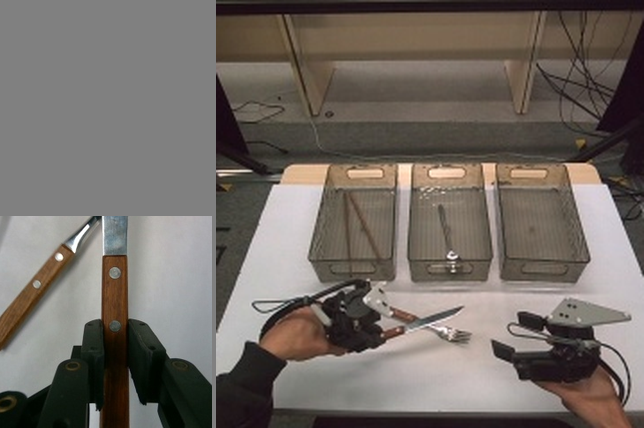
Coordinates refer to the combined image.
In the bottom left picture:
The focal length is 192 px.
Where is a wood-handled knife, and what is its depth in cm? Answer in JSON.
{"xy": [115, 304], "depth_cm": 8.9}
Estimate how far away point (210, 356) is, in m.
0.151
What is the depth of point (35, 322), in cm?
15.7
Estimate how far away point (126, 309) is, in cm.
8.9
